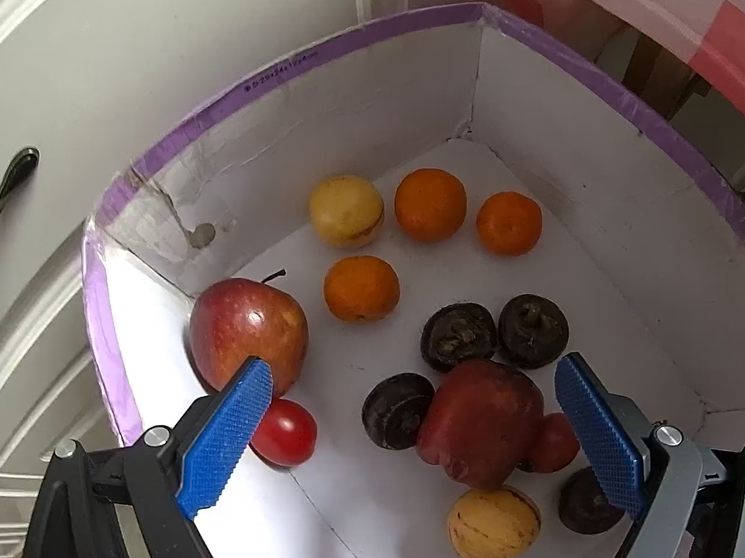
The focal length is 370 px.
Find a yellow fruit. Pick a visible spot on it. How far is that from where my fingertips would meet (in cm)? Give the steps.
Where the fingertips would meet: pixel (414, 355), depth ≈ 13.1 cm
Yellow fruit: pixel (345, 210), depth ≈ 24.5 cm
Ahead = object depth − fingertip depth = 24.5 − 13.1 = 11.4 cm
Right of the fingertips ≈ -4.6 cm
Down from the fingertips ≈ -6.7 cm
Straight-line distance = √(ahead² + right² + down²) = √(11.4² + (-4.6)² + (-6.7)²) = 14.0 cm
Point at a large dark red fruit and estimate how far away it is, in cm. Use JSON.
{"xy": [482, 422], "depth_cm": 18.1}
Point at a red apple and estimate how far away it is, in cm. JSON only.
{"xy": [247, 330], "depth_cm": 19.5}
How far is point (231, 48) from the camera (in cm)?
17.7
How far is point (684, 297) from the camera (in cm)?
20.3
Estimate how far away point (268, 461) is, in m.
0.207
